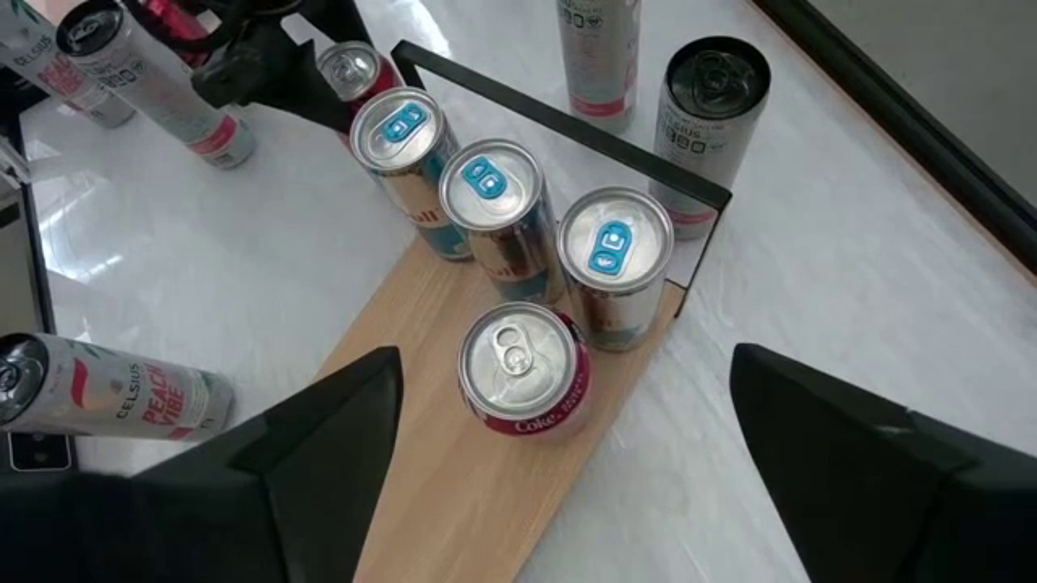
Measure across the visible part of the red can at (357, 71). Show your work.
Physical size ≈ 4.1 cm
Opposite edges: (331, 87), (381, 57)
Apparent size = √((381 - 331)² + (87 - 57)²) = 58 px
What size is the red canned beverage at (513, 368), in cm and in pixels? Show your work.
Physical size ≈ 6.0 cm
Opposite edges: (458, 366), (590, 371)
Apparent size = √((590 - 458)² + (371 - 366)²) = 132 px
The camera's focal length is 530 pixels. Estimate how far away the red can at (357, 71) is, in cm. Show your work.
Distance from the camera = focal length × physical size / apparent size = 530 × 4.1 / 58 = 37.5 cm
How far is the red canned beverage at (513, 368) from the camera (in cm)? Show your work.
Distance from the camera = focal length × physical size / apparent size = 530 × 6.0 / 132 = 24.1 cm
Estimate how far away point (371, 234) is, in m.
0.47
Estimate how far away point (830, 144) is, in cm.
42.3
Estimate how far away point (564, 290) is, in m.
0.37
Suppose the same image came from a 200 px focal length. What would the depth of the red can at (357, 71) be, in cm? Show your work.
Distance from the camera = focal length × physical size / apparent size = 200 × 4.1 / 58 = 14.1 cm
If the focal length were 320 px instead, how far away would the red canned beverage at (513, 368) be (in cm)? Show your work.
Distance from the camera = focal length × physical size / apparent size = 320 × 6.0 / 132 = 14.5 cm
